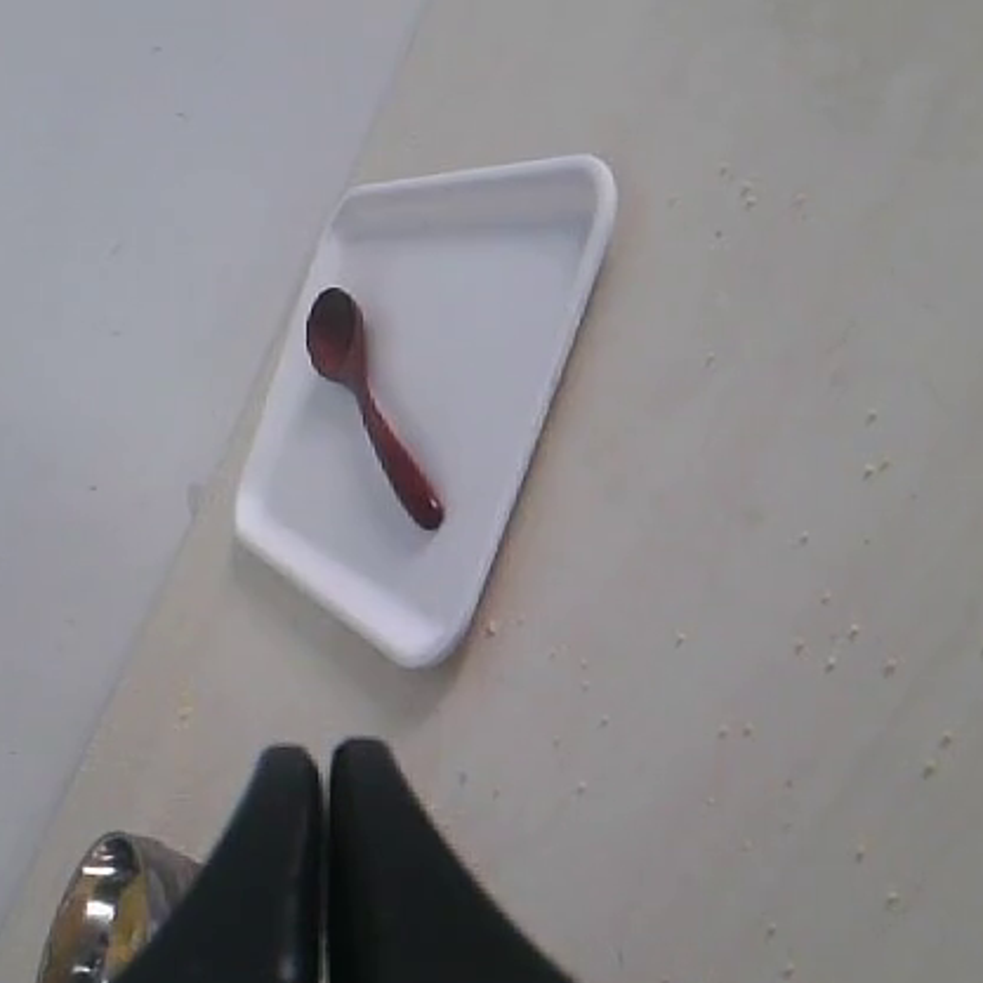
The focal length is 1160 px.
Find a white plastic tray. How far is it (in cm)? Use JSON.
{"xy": [470, 269], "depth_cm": 49.7}
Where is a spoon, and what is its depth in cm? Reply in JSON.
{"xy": [333, 328], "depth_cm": 58.4}
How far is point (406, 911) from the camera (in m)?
0.084
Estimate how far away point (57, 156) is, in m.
0.604
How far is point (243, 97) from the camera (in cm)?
61.4
